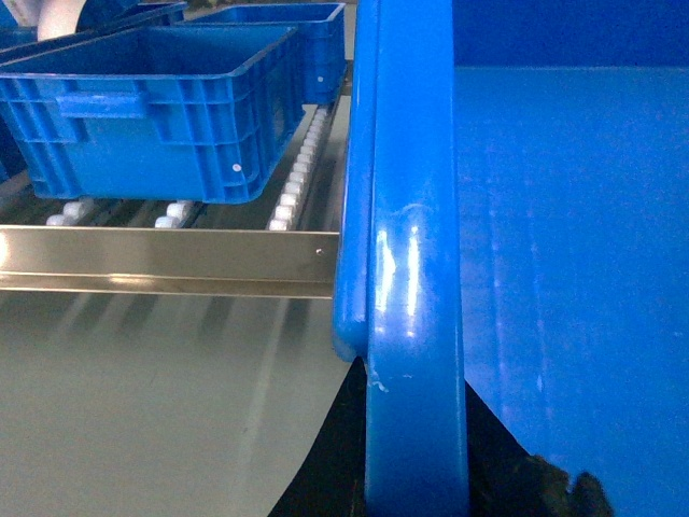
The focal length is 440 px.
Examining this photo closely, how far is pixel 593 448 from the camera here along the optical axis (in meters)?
0.207

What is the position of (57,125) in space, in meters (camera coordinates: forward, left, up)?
(0.539, 0.370, 0.180)

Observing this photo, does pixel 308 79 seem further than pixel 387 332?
Yes

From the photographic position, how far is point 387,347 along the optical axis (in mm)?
70

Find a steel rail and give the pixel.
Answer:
[163,260]

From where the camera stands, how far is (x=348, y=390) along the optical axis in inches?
3.10

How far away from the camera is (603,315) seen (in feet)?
0.758

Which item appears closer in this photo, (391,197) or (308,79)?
(391,197)

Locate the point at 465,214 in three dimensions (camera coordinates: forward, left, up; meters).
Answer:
(0.252, -0.063, 0.032)

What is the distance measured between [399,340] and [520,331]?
0.178 metres

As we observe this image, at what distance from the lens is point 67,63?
0.651m

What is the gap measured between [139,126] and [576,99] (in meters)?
0.486

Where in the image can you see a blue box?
(163, 120)

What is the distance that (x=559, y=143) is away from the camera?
26.0cm

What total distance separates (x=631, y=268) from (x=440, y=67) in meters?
0.212

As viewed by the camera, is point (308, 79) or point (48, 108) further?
point (308, 79)

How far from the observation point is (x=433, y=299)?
2.83 inches

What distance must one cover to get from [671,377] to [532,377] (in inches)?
2.75

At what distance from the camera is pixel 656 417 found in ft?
0.701
